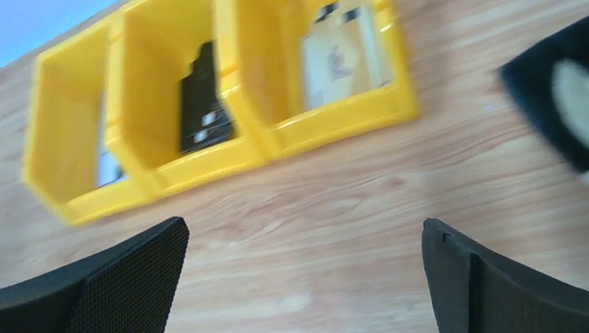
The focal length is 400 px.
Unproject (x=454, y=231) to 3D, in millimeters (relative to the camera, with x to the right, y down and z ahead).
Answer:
(51, 21, 124)

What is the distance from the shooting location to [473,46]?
294 millimetres

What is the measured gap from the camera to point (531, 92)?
25.6 centimetres

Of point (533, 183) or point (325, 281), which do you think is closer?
point (533, 183)

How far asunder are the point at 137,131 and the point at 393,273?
0.798 ft

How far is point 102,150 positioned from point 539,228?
42.7cm

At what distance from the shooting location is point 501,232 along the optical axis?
0.821ft

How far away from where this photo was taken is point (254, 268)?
0.331m

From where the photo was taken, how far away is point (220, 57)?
306 millimetres

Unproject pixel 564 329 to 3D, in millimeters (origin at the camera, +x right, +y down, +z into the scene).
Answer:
(43, 26, 60)

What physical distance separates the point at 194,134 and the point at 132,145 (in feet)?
0.197

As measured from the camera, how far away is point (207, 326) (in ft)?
1.108

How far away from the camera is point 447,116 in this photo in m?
0.289

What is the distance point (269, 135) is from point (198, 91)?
0.133m

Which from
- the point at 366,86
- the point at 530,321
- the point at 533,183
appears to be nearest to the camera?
the point at 530,321

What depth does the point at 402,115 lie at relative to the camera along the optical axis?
27.4 cm

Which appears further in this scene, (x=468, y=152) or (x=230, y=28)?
(x=230, y=28)

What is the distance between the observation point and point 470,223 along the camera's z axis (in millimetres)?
260

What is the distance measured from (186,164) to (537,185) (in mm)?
265

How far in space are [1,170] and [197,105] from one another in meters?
0.353

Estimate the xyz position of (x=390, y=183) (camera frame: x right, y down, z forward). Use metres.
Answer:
(0.072, 0.013, 0.296)

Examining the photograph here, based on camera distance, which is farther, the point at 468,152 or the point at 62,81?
the point at 62,81

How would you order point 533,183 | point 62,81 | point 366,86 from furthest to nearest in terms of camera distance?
point 62,81
point 366,86
point 533,183
